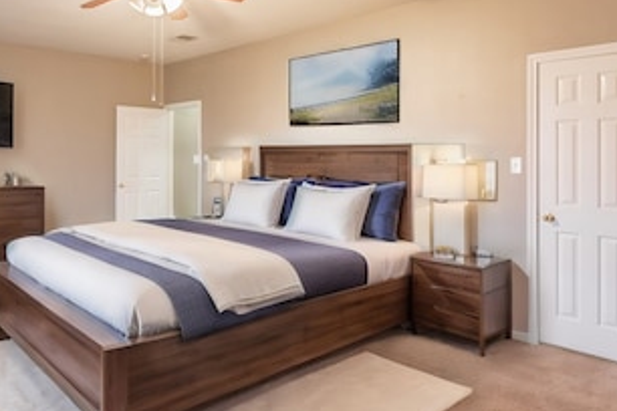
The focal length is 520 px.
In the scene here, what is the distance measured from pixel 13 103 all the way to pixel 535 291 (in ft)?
17.6

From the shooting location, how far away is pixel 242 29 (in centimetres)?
505

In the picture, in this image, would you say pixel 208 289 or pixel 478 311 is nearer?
pixel 208 289

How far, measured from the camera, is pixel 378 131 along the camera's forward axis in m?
4.71

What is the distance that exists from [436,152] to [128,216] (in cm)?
420

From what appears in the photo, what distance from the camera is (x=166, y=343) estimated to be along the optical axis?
2362 mm

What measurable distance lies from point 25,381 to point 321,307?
5.79 ft

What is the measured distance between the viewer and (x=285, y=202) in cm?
473

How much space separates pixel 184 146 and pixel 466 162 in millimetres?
4758

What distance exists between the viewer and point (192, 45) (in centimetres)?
573

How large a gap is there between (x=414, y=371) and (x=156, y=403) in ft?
5.49

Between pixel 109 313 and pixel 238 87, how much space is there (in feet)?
13.1

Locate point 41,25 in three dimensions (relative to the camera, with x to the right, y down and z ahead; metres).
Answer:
(-2.60, -1.75, 4.63)

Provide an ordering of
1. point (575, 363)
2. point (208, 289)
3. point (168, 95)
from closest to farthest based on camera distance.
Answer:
1. point (208, 289)
2. point (575, 363)
3. point (168, 95)

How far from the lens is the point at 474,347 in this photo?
3855 mm

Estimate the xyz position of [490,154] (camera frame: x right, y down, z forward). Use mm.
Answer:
(1302, -403, 4066)

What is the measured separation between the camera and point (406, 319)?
13.5 feet

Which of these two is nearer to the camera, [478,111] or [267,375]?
[267,375]

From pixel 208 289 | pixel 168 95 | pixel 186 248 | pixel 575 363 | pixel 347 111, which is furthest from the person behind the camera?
pixel 168 95

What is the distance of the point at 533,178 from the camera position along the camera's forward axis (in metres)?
3.88

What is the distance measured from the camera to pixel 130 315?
226 centimetres

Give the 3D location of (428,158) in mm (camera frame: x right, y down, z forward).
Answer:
(912, -399, 4320)

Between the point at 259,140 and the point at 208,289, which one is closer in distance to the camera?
the point at 208,289
